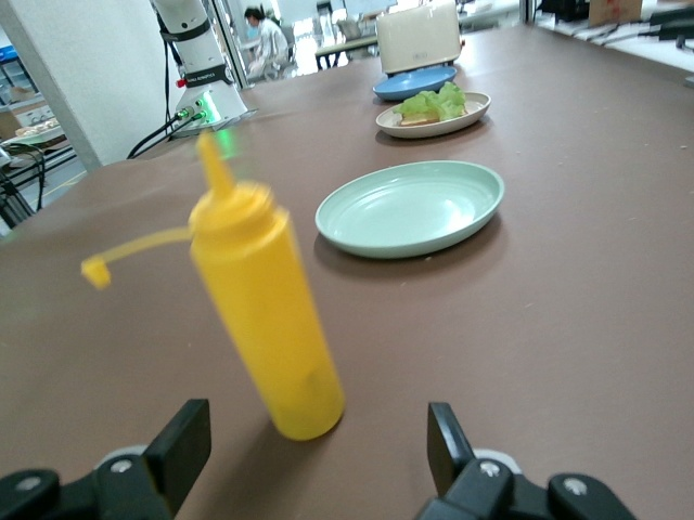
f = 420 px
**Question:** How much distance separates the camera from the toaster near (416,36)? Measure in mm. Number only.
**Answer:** 1198

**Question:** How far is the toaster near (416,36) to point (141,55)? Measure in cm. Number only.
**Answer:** 89

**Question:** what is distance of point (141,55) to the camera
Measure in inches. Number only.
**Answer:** 54

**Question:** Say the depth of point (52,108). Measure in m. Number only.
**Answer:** 1.04

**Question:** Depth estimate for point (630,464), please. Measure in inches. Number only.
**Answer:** 8

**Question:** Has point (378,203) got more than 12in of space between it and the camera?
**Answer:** yes

